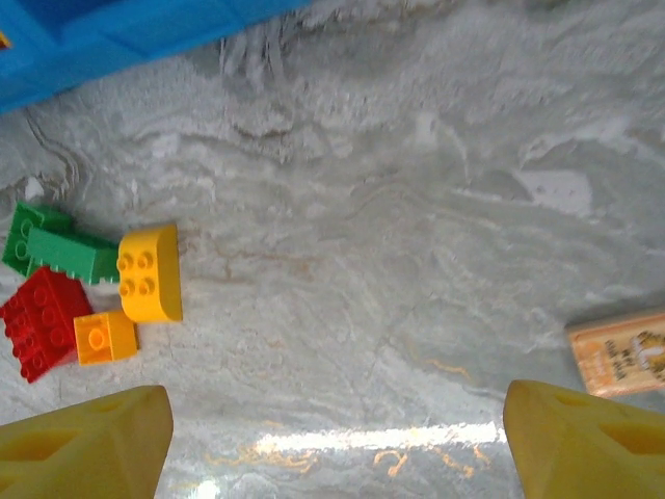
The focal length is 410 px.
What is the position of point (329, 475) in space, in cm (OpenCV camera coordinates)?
(-0.2, 12.6, 22.5)

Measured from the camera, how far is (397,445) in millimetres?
212

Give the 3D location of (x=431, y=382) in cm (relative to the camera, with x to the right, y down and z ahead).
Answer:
(5.0, 6.7, 20.6)

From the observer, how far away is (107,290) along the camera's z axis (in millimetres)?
286

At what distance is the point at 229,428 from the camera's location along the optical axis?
0.249 m

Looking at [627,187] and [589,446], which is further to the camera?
[627,187]

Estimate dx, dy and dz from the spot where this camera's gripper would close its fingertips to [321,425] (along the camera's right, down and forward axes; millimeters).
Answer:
(-8, 63, 134)

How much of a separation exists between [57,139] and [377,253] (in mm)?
264

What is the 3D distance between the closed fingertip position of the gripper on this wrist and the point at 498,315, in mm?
128

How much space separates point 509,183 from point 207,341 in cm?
19.7

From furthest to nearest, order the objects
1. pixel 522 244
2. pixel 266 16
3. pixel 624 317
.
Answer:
pixel 266 16 → pixel 522 244 → pixel 624 317

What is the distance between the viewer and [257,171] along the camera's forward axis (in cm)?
24.3

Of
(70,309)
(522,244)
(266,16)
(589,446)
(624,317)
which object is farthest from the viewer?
(70,309)

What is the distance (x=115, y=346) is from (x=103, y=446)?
213mm

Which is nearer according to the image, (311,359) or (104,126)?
(311,359)

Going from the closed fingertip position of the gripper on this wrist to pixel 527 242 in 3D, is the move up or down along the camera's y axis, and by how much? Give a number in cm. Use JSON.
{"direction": "up", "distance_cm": 3.9}

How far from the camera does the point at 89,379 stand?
291 mm

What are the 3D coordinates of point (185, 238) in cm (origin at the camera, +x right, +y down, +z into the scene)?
(-9.6, -0.7, 26.2)

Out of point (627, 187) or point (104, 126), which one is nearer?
point (627, 187)

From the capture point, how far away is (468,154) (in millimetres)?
201

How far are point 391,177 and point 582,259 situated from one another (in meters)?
0.098

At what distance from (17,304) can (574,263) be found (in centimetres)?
35.1

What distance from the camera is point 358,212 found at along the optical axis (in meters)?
0.221

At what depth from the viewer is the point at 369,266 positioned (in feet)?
0.716

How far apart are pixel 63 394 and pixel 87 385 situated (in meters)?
0.027

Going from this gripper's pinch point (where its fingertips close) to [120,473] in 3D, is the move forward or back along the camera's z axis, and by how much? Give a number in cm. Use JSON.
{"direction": "back", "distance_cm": 2.0}

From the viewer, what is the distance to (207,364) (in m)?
0.255
